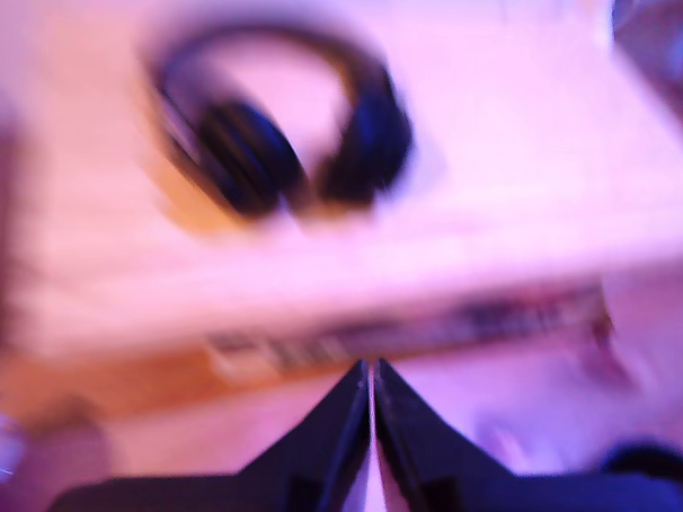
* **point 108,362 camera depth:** 0.381 m
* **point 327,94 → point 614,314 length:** 0.323 m
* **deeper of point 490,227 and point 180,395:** point 180,395
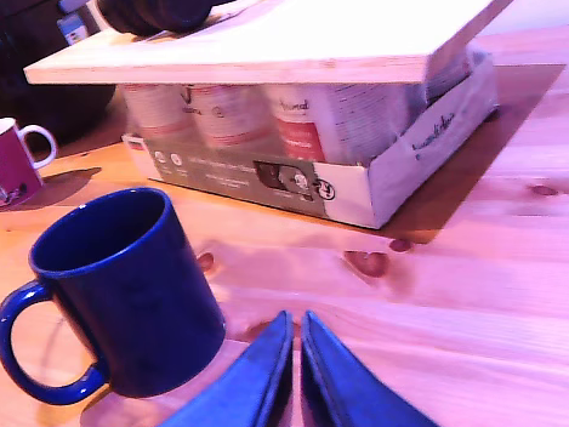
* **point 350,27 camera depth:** 0.371 m
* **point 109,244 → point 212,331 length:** 0.087 m
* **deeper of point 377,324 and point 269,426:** point 377,324
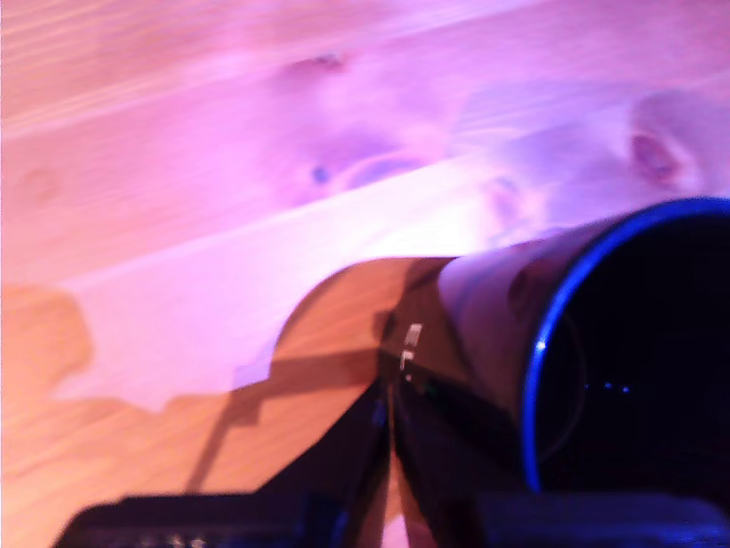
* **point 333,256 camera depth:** 0.179 m
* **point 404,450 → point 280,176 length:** 0.108 m
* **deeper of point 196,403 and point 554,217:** point 554,217
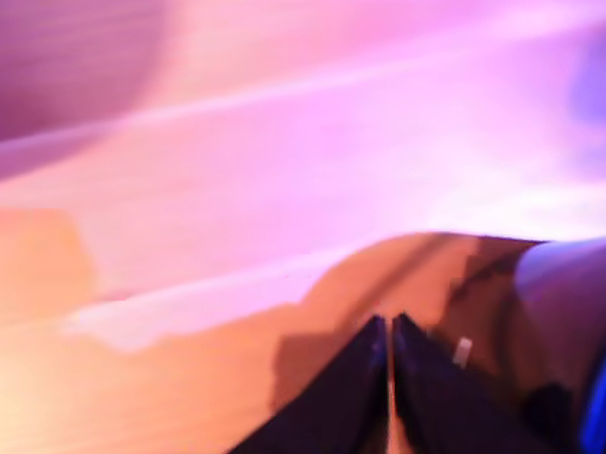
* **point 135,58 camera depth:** 0.190 m
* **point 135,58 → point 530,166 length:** 0.117 m
